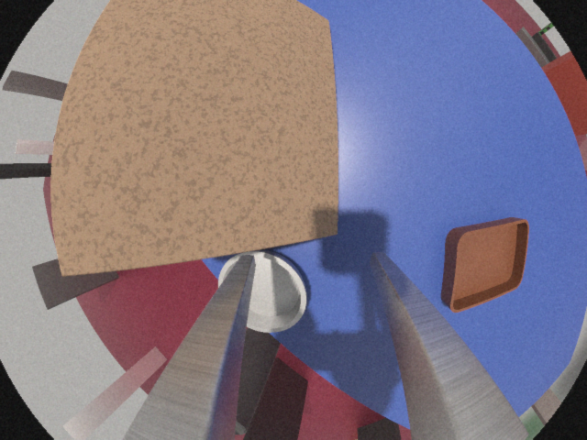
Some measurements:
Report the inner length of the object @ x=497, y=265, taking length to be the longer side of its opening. ~3.7 inches
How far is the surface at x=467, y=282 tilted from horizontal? ~0°
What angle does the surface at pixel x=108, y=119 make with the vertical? ~41°
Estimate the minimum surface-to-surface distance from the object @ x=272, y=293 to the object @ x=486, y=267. ~4.4 inches
